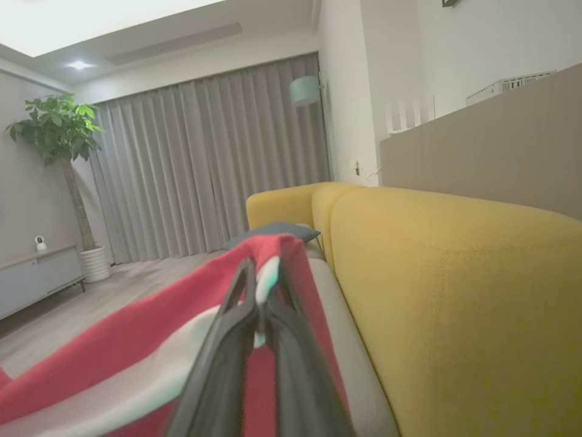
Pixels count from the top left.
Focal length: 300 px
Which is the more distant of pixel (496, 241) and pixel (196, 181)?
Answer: pixel (196, 181)
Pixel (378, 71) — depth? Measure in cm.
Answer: 164.2cm
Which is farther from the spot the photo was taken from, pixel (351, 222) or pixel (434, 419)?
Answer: pixel (351, 222)
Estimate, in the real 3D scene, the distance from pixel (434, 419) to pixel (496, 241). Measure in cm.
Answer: 28.7cm
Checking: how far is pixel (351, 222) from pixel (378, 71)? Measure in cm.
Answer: 101.5cm
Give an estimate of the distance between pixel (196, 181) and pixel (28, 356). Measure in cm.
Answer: 249.5cm
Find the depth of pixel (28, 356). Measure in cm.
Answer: 153.3cm
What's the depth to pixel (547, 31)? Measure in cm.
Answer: 87.2cm
